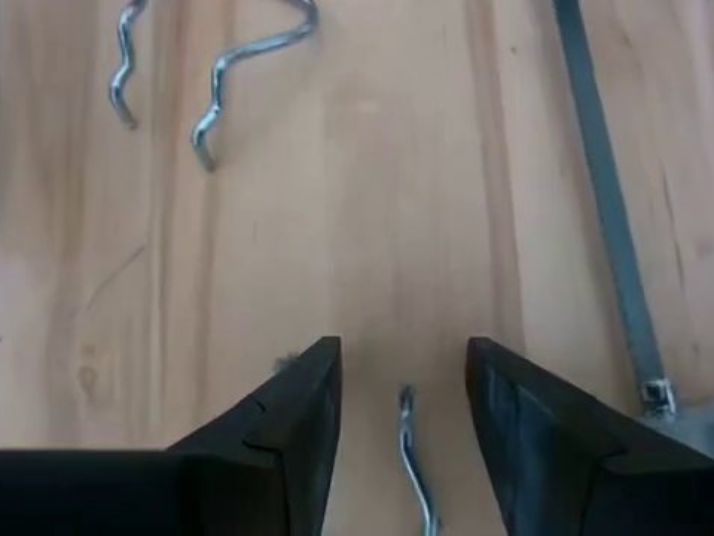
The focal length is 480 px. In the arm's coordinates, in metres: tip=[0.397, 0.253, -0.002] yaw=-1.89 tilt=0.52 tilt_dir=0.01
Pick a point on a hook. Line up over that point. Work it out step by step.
Hook: pixel (241, 52)
Where the gripper would land: (408, 353)
Gap right in the picture ≈ -0.041 m
Gap up in the picture ≈ 0.076 m
Picture right, in the arm's axes = (cos(yaw), sin(yaw)) = (cos(-1.89), sin(-1.89)) = (-0.314, -0.949)
Picture up, in the arm's axes = (-sin(yaw), cos(yaw)) = (0.949, -0.314)
Move = gap right × picture right + gap up × picture up = -0.041 × (-0.314, -0.949) + 0.076 × (0.949, -0.314) = (0.085, 0.015) m
Target = tip + move = (0.397, 0.253) + (0.085, 0.015) = (0.482, 0.268) m
Distance to move = √(0.085² + 0.015²) = 0.086 m
Already lined up (within 0.02 m)? 0.086 ≥ 0.02, so no
